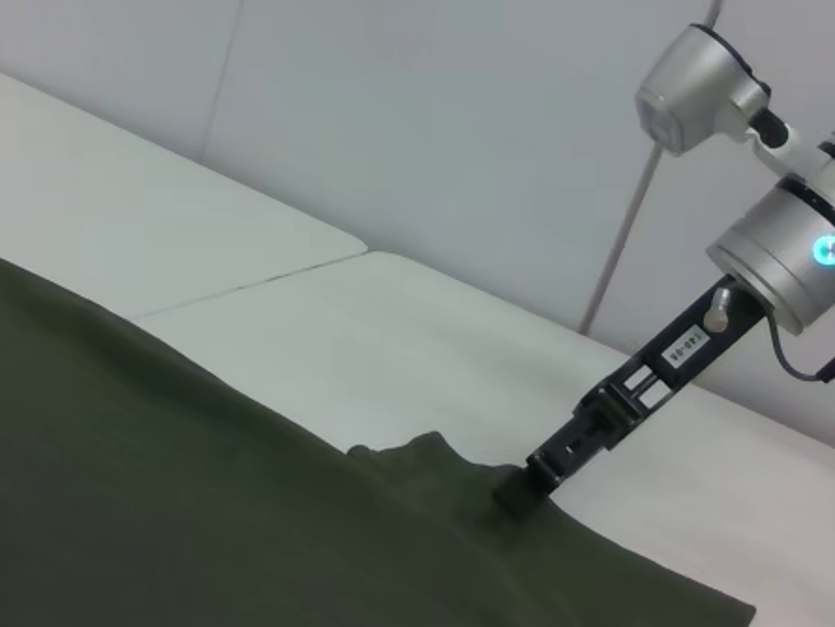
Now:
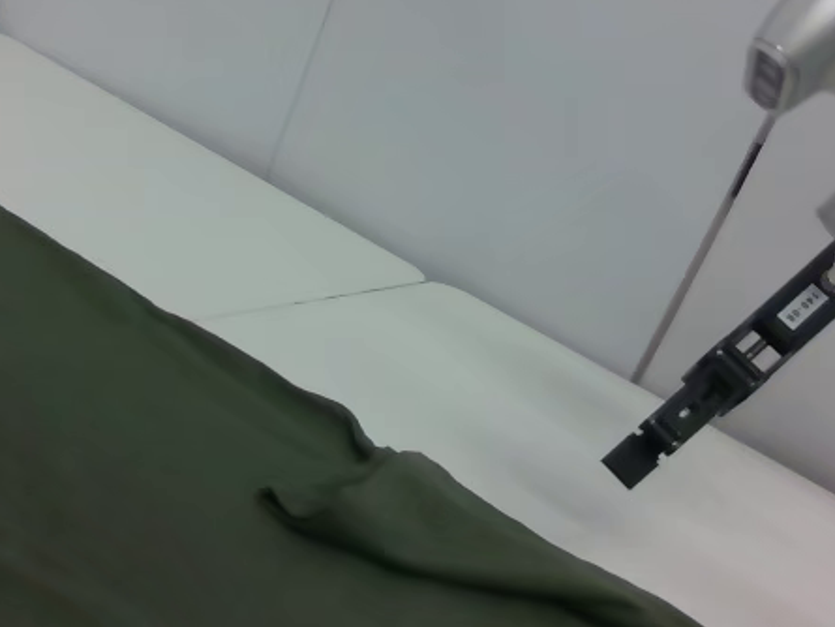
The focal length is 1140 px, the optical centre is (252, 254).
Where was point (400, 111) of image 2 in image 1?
[327, 82]
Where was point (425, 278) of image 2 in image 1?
[367, 248]
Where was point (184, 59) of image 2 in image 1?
[104, 46]
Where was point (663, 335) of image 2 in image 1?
[606, 284]
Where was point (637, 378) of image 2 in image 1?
[585, 328]
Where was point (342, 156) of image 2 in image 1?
[273, 132]
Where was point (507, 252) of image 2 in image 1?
[446, 215]
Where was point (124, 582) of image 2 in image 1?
[73, 608]
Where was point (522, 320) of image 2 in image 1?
[467, 281]
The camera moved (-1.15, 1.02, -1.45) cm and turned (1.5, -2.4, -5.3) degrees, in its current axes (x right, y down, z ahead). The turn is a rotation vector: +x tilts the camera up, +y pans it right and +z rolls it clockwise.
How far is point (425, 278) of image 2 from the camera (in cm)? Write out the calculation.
Match in image 1: (367, 248)
Lens distortion: small
Without the rotation = (367, 248) rotated by (-1.5, 2.4, 5.3) degrees = (414, 291)
Disparity in y = 291 - 278 = 13 px
Pixels from centre = 291 - 254 = 37 px
Depth = (focal length · move down - pixels from centre · move ahead) / disparity = (1140 · 1.02 - 37 · (-1.45)) / 13 = (1162.8 - (-53.65)) / 13 = 1216.45 / 13 = 93.6 cm
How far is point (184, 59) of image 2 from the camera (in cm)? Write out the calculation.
Match in image 1: (104, 46)
Lens distortion: small
Without the rotation = (104, 46) rotated by (-1.5, 2.4, 5.3) degrees = (171, 67)
Disparity in x = 171 - 184 = -13 px
Pixels from centre = 171 - 252 = -81 px
Depth = (focal length · move right - pixels from centre · move ahead) / disparity = (1140 · (-1.15) - (-81) · (-1.45)) / (-13) = (-1311 - 117.45) / (-13) = -1428.45 / (-13) = 109.9 cm
